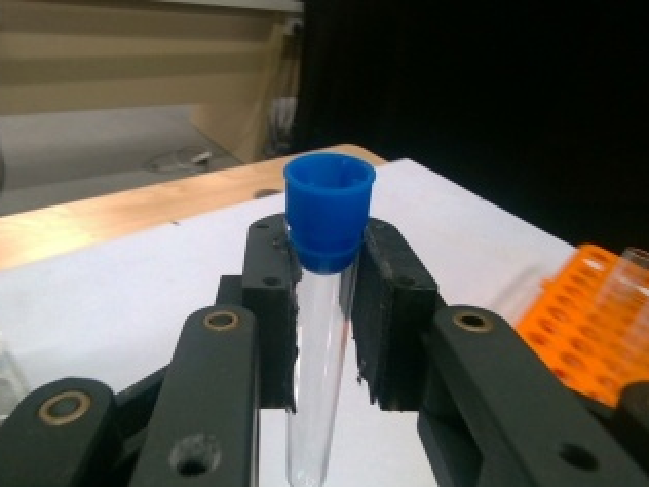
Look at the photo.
Pushing the orange rack at (574, 333) from its right side in the image, would it travel toward the middle or the edge of the photo? the middle
Would turning the camera left reduce the error in centring the orange rack at (574, 333)? no
